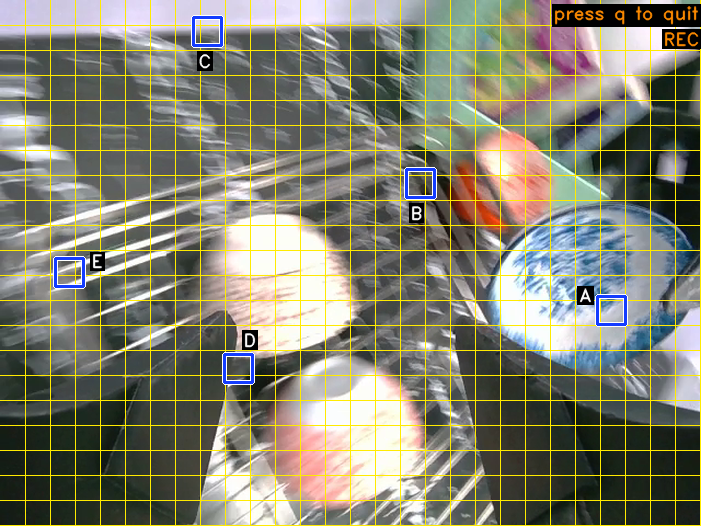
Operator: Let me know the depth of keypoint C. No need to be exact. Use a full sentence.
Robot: The distance from the camera to keypoint C comes out to 454 millimeters.
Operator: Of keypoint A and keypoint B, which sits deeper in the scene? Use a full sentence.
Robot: Checking keypoint A against keypoint B, the farther from the camera turns out to be keypoint B.
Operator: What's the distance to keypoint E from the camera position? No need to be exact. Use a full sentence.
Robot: Along the camera's viewing axis, keypoint E is 323 millimeters out.
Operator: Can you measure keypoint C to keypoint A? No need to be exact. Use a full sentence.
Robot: The actual distance between keypoint C and keypoint A is close to 465 millimeters.
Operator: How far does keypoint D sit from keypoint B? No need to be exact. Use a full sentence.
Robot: Taking depth into account, keypoint B and keypoint D are 330 millimeters apart.
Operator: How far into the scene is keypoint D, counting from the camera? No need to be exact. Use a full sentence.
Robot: Measured from the camera, keypoint D is 368 millimeters away.
